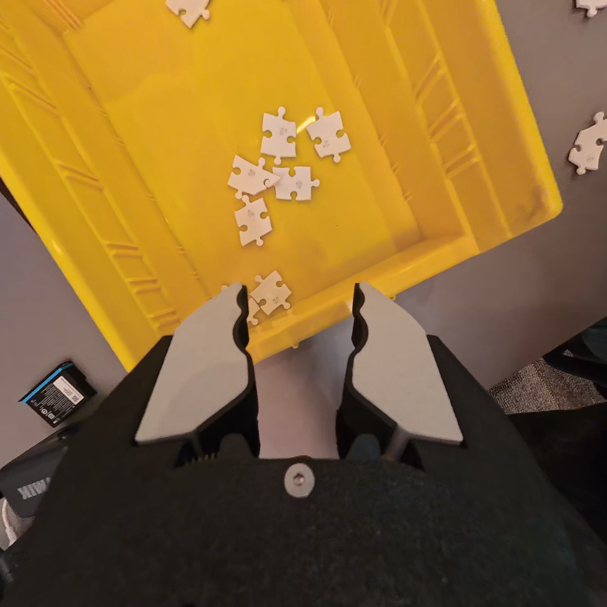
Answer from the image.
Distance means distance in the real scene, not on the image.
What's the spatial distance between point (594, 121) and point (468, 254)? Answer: About 16.7 cm.
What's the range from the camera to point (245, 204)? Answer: Close to 20.8 cm.
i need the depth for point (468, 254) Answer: Estimated at 16.6 cm.
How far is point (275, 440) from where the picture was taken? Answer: 24.0 cm from the camera.
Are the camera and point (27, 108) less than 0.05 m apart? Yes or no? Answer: No
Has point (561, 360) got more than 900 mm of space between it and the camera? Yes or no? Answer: No
